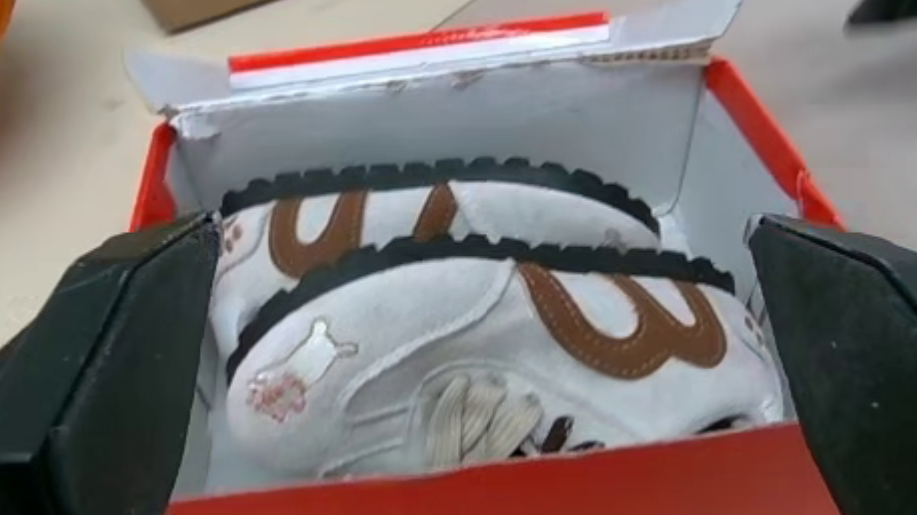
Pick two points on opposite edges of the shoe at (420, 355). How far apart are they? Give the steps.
Physical size ≈ 14.0 cm
Edges: (228, 380), (746, 313)
Size in pixels = √((746 - 228)² + (380 - 313)²) = 522 px
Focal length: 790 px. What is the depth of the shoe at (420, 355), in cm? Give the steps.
Depth = focal length × physical size / size in pixels = 790 × 14.0 / 522 = 21.2 cm
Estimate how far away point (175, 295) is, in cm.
8.6
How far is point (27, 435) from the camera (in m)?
0.059
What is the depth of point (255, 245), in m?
0.238
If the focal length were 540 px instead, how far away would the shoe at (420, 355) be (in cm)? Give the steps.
Depth = focal length × physical size / size in pixels = 540 × 14.0 / 522 = 14.5 cm
